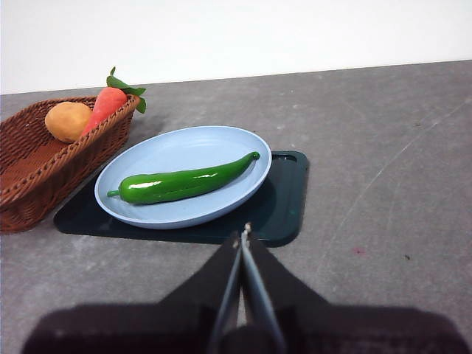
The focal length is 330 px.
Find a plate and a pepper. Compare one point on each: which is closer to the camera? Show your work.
Plate: pixel (209, 145), depth ≈ 45.8 cm
Pepper: pixel (159, 187), depth ≈ 35.3 cm
Comparison: 35.3 < 45.8
Closer to the camera: pepper
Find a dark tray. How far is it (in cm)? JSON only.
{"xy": [274, 209], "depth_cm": 33.7}
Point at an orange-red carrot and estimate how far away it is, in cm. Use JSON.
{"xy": [110, 99], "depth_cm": 49.6}
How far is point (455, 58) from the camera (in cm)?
65.9
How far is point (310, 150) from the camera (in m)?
0.436
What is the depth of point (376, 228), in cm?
30.0
